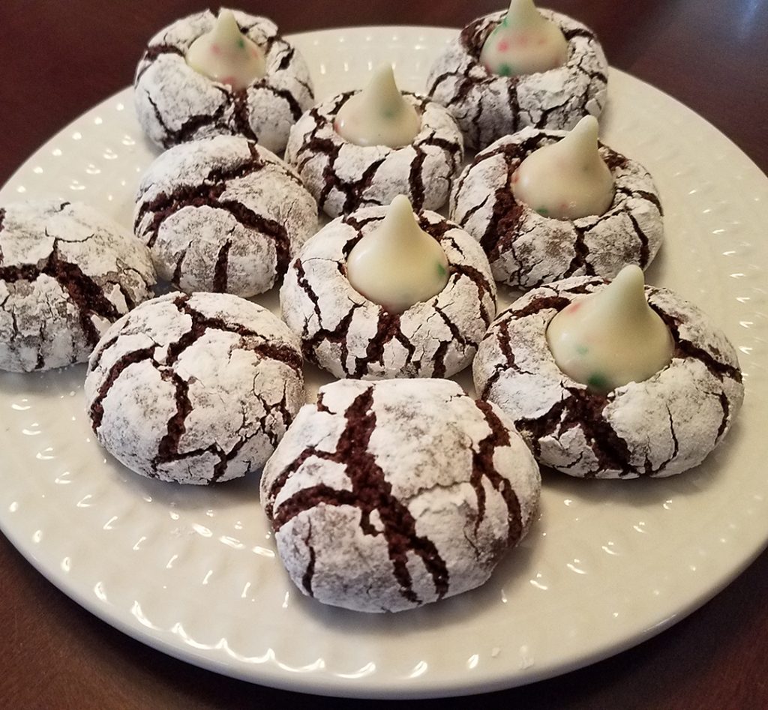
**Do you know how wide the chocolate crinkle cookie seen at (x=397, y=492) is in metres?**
about 0.048 m

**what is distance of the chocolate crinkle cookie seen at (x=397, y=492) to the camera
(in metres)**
about 0.199 m

